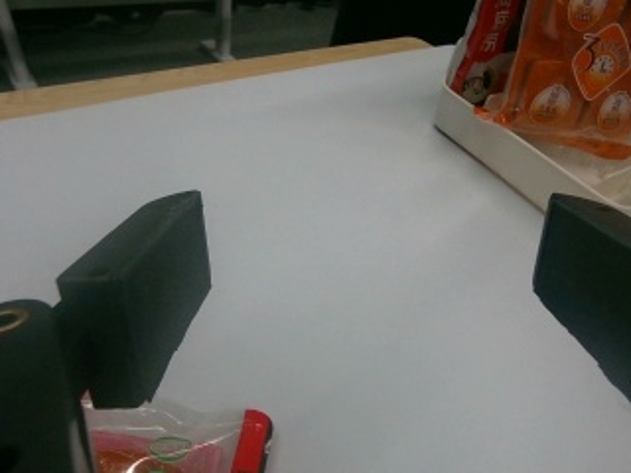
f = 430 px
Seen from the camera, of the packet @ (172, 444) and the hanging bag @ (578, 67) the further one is the hanging bag.
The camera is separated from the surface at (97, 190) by 0.316 m.
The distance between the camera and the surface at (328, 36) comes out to 2.323 m.
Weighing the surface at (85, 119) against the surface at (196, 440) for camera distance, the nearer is the surface at (196, 440).
